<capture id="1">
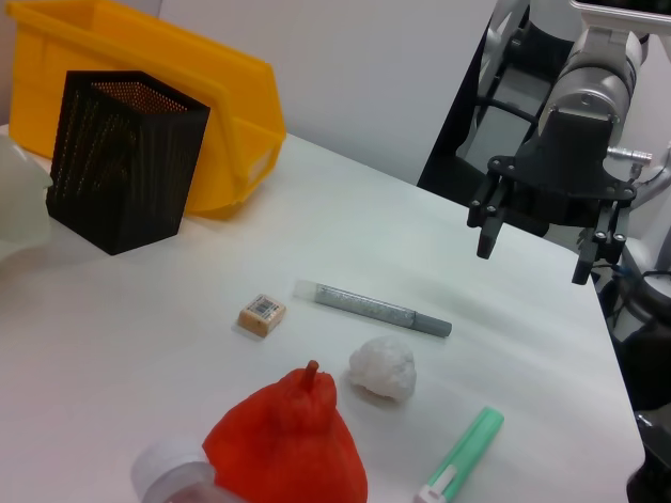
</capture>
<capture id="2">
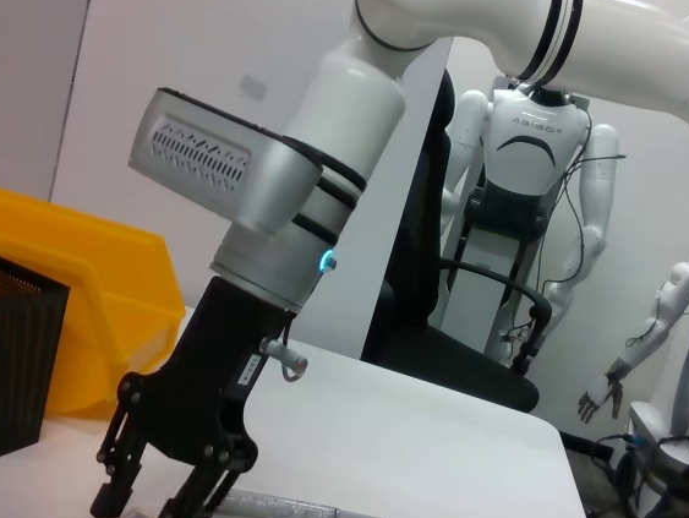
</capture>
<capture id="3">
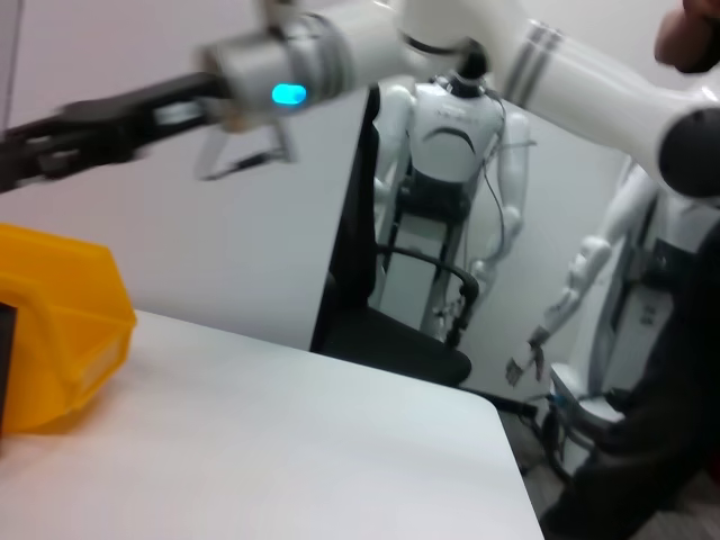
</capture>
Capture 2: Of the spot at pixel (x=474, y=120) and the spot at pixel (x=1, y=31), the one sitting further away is the spot at pixel (x=474, y=120).
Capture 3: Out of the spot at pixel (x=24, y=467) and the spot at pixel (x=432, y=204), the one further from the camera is the spot at pixel (x=432, y=204).
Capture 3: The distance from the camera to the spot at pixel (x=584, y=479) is 1.506 metres.
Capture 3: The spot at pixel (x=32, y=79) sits 0.802 metres from the camera.
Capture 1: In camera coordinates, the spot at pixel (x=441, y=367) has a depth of 0.487 metres.
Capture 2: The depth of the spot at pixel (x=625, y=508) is 2.601 metres.
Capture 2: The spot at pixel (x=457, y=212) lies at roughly 2.635 metres from the camera.
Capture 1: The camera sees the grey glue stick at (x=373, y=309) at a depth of 0.508 metres.
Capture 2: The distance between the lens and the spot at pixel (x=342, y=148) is 0.403 metres.
